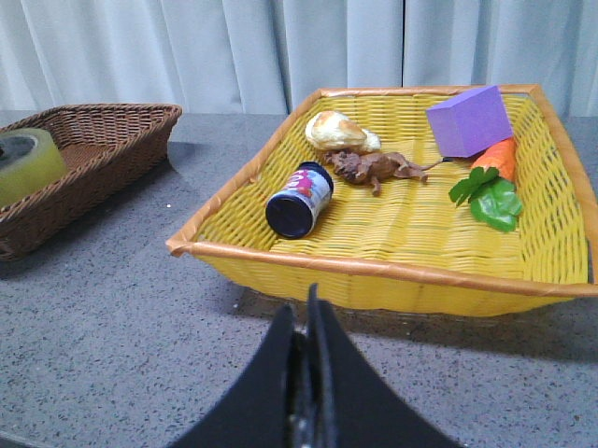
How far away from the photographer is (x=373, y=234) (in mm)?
431

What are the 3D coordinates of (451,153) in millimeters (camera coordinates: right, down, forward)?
(179, -69, 530)

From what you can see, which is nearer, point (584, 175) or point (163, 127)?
point (584, 175)

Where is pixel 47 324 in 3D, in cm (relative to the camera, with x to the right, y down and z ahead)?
(-20.2, 9.0, 37.7)

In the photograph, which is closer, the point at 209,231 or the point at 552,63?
the point at 209,231

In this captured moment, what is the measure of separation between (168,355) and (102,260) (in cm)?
16.2

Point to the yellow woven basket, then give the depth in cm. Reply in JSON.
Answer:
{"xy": [392, 270], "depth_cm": 28.5}

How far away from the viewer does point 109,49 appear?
34.15 inches

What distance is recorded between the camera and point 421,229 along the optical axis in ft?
1.434

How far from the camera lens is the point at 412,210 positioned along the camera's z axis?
1.541 ft

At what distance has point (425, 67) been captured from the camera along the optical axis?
0.707 meters

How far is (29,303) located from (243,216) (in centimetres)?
19.9

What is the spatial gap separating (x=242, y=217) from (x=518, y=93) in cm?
38.3

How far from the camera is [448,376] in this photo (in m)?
0.296

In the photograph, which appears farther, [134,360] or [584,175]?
[584,175]

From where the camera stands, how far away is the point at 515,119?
0.560 meters

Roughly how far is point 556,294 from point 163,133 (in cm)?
50.9

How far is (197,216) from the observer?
372mm
